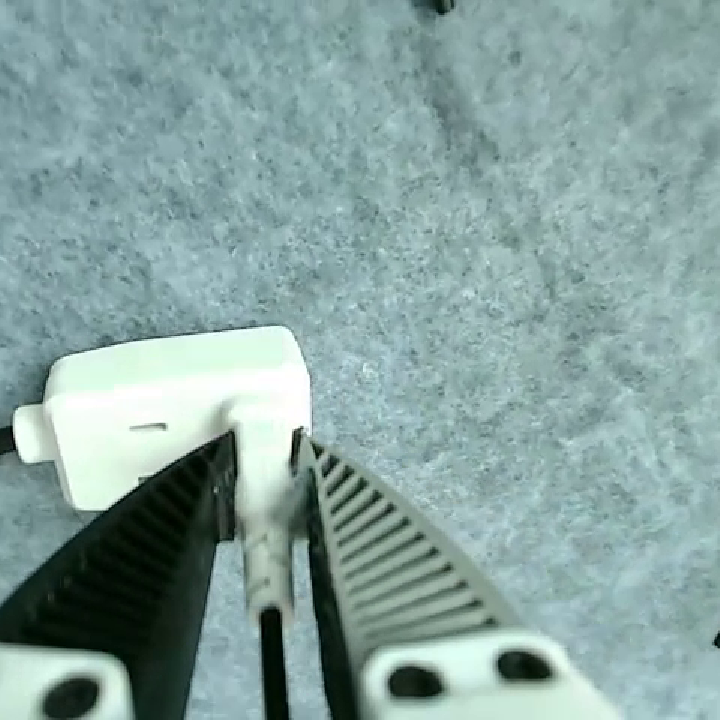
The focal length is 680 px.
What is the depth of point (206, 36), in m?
0.10
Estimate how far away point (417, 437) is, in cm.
13.4
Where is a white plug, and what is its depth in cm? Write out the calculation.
Pixel: (129, 405)
Edges: (18, 453), (304, 364)
Size in pixels = sqrt((304 - 18)**2 + (453 - 364)**2) = 300 px
Physical size ~ 5.6 cm
Distance from the camera = focal length * physical size / size in pixels = 680 * 5.6 / 300 = 12.7 cm
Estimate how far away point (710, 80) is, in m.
0.11
